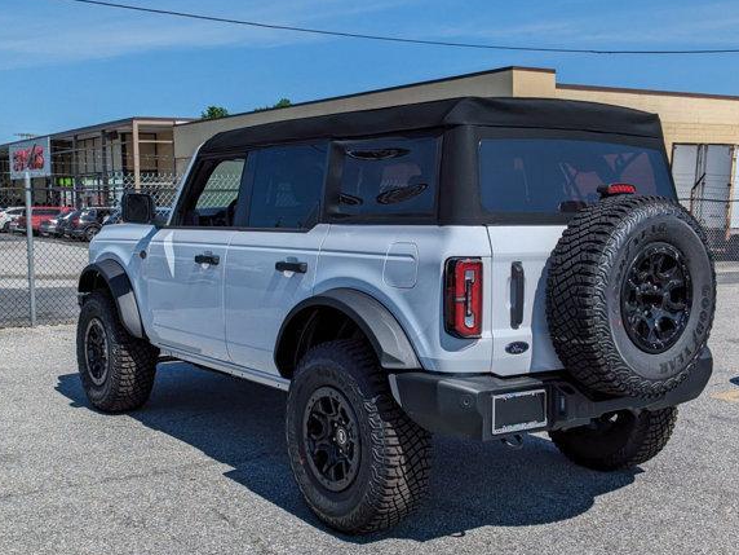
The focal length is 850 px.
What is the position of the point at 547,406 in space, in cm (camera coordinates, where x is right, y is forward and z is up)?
(78, 373, -57)

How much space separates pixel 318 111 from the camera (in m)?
35.2

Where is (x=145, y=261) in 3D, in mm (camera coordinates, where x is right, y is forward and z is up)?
(-1547, 5911, 107)

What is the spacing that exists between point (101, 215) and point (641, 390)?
109 ft

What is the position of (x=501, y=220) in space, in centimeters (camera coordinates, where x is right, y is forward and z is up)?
(58, 375, 25)

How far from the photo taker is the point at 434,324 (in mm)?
3653

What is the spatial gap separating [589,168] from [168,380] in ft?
15.3

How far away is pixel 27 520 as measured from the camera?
14.0 ft

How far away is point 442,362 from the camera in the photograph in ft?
12.0

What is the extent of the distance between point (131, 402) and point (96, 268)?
40.9 inches

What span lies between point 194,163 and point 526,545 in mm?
3222

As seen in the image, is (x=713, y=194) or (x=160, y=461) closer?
(x=160, y=461)

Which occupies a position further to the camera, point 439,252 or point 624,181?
point 624,181

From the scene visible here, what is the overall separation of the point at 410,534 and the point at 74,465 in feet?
7.33

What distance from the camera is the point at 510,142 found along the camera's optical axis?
4001 millimetres

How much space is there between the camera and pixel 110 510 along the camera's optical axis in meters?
4.39

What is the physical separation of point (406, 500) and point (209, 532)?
0.99 m

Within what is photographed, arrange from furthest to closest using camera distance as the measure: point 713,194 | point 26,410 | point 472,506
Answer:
point 713,194
point 26,410
point 472,506

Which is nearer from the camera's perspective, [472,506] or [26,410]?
[472,506]

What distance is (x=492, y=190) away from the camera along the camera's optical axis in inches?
151

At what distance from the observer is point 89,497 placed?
4.59 meters

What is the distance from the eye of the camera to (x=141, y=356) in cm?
624

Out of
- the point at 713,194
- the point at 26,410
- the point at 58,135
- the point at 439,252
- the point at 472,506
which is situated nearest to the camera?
the point at 439,252
